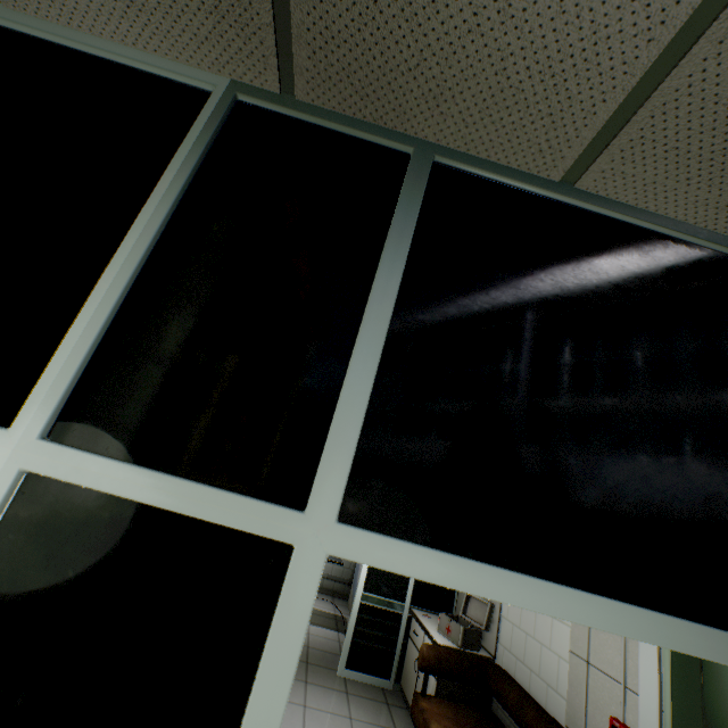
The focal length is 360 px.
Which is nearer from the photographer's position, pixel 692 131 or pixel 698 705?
pixel 692 131

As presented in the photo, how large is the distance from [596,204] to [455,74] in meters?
0.64

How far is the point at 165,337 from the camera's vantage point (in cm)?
95

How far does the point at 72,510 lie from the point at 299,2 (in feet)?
4.57

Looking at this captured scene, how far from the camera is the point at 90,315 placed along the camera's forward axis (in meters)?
0.92

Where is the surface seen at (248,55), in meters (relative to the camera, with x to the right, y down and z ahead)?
(-0.36, -0.97, 1.14)

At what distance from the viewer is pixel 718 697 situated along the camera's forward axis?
4512mm

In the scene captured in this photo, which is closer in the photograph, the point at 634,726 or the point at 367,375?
the point at 367,375

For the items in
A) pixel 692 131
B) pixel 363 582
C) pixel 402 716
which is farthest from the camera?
pixel 363 582

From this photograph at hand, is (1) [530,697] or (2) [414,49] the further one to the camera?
(1) [530,697]

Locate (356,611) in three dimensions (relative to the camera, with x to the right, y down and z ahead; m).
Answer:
(-0.10, 3.33, 4.89)

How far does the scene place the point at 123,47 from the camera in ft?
4.00

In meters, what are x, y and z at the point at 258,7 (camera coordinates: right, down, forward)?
(-0.29, -1.00, 1.02)

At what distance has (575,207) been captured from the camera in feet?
4.18

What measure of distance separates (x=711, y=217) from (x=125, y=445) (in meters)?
1.91

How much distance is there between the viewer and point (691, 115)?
99cm

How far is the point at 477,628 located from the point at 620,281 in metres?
4.30

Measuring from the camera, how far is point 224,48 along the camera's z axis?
1.14 meters

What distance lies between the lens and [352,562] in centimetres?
832

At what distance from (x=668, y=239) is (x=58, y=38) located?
2.18m

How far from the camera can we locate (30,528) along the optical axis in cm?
78

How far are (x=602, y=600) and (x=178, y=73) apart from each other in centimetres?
196

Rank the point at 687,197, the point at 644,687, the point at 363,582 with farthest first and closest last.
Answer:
1. the point at 363,582
2. the point at 644,687
3. the point at 687,197
